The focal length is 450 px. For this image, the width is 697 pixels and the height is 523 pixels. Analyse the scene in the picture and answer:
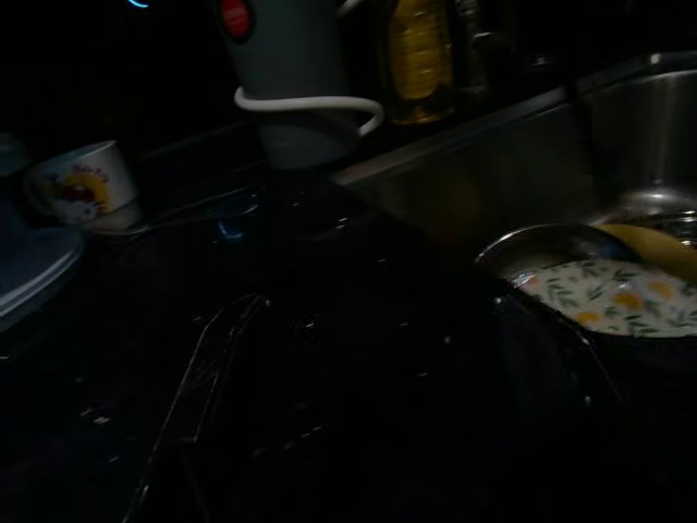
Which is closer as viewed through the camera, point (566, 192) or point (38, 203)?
point (38, 203)

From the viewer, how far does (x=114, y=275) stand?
367mm

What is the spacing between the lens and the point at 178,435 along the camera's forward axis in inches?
2.51

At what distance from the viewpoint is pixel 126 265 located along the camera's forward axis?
1.241 ft

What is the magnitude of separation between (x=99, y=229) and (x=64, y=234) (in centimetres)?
3.0

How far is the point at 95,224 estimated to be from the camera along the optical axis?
44.7cm

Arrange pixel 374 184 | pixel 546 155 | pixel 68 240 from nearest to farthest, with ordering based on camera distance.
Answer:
pixel 68 240, pixel 374 184, pixel 546 155

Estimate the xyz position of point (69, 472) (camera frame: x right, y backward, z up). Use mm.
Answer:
(-123, -191, -94)

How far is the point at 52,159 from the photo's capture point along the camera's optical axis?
0.44 meters

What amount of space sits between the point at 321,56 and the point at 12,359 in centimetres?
36.4

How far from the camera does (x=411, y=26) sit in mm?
514

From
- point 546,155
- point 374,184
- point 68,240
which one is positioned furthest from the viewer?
point 546,155

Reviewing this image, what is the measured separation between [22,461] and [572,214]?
25.83 inches

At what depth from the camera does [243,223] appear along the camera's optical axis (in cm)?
39.8

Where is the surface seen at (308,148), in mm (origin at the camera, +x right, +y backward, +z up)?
(-47, -476, 116)

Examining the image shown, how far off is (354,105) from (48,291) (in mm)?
320

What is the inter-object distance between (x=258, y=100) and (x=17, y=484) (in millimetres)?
365

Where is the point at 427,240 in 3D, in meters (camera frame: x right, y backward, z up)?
(0.049, -0.293, 0.011)

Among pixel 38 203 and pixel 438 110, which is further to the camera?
pixel 438 110

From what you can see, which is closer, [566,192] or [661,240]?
[661,240]

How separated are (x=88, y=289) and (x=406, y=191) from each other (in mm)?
336

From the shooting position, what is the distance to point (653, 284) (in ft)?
1.27

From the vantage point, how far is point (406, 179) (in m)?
0.52
